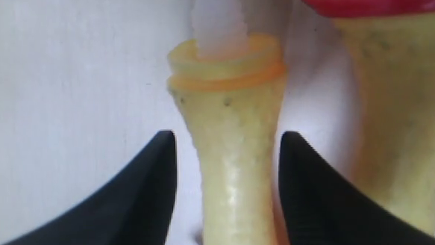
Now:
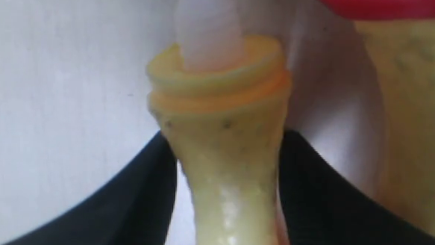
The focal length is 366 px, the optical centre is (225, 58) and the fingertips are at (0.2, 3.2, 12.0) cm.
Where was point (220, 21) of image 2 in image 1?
[229, 18]
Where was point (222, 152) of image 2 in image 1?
[226, 127]
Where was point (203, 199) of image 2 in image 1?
[208, 167]
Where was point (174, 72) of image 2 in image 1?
[189, 60]
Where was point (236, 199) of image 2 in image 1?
[235, 168]
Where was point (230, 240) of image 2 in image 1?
[231, 202]
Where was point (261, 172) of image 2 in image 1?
[256, 144]
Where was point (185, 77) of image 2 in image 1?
[198, 63]
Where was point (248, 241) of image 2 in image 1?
[246, 204]
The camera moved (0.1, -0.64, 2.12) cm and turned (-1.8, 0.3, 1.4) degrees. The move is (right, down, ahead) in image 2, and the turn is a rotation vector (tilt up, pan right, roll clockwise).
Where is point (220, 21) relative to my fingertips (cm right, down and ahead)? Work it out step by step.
Match in image 1: (229, 18)
Lens distortion: small, but there's too little parallax to triangulate reliably
Depth ≈ 11.9 cm
Right of the camera = (x − centre x) × depth / focal length = (220 − 225) × 11.9 / 366 = -0.2 cm
Down from the camera = (y − centre y) × depth / focal length = (21 − 58) × 11.9 / 366 = -1.2 cm
Offset = (right, down, depth) − fingertips = (-0.2, -1.2, 11.9) − (0.2, 3.2, 12.0) = (-0.4, -4.4, -0.1) cm
Between the fingers? no
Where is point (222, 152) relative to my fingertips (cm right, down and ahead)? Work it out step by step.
Match in image 1: (226, 127)
Lens distortion: small
Without the rotation = (226, 127) rotated by (1.8, -0.3, -1.4) degrees = (226, 115)
Disparity in y = 115 − 152 = -37 px
Pixels from centre = 115 − 58 = 57 px
Depth = (focal length × move down − pixels from centre × move ahead) / disparity = (366 × (-0.64) − 57 × 2.12) / (-37) = (-234.24 − 120.84) / (-37) = -355.08 / (-37) = 9.6 cm
Right of the camera = (x − centre x) × depth / focal length = (222 − 225) × 9.6 / 366 = -0.1 cm
Down from the camera = (y − centre y) × depth / focal length = (152 − 58) × 9.6 / 366 = 2.5 cm
Offset = (right, down, depth) − fingertips = (-0.1, 2.5, 9.6) − (0.2, 3.2, 12.0) = (-0.3, -0.7, -2.4) cm
Between the fingers? maybe
